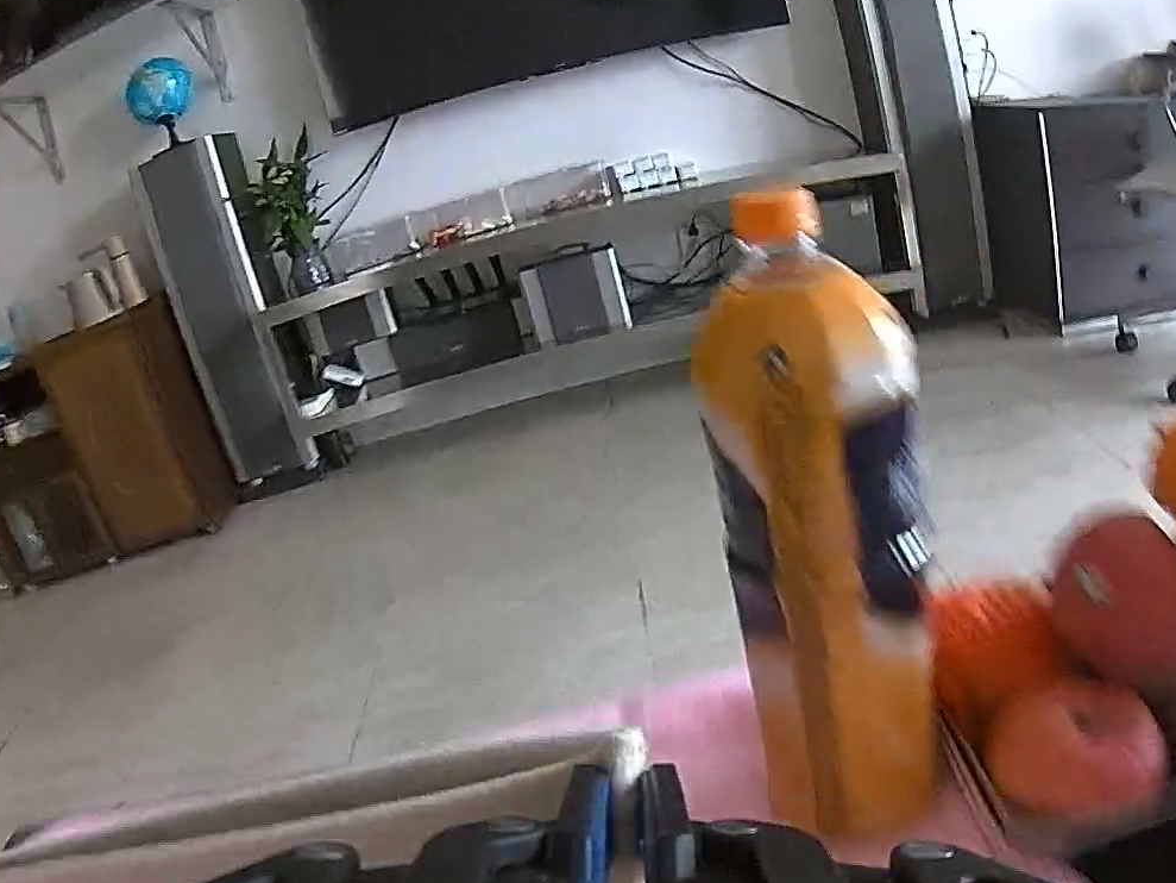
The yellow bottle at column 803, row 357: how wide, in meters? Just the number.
0.082

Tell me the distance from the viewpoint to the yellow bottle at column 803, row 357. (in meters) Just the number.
0.306

